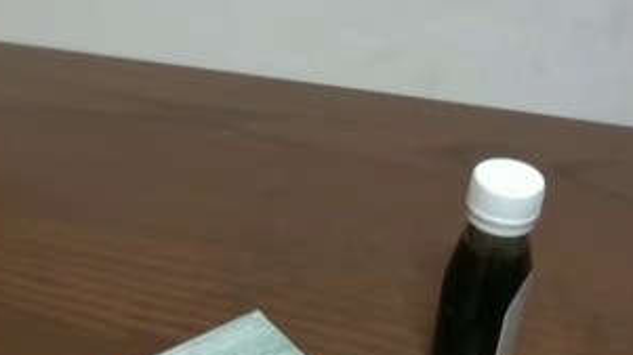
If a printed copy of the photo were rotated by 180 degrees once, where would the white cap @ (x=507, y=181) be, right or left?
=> Left
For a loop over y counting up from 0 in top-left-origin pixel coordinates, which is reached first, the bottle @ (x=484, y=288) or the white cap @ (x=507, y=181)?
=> The white cap
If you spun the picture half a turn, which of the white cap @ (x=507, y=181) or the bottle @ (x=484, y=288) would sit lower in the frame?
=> The white cap
